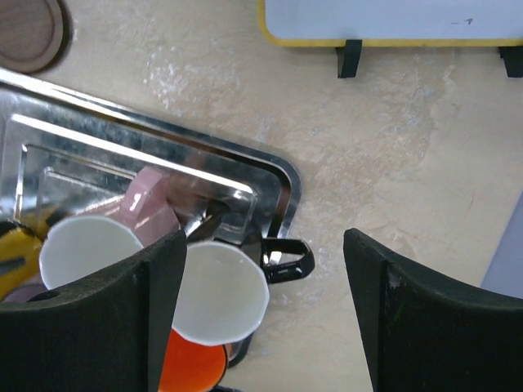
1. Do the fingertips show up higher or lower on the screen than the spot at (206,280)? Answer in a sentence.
The fingertips are higher in the image.
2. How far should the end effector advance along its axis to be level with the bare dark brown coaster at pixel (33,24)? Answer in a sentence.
Projected onto the approach axis, the distance from the fingertips to the bare dark brown coaster at pixel (33,24) comes to 0.227 m.
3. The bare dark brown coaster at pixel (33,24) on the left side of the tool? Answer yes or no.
yes
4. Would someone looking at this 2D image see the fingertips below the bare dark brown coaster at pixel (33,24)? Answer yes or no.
Yes.
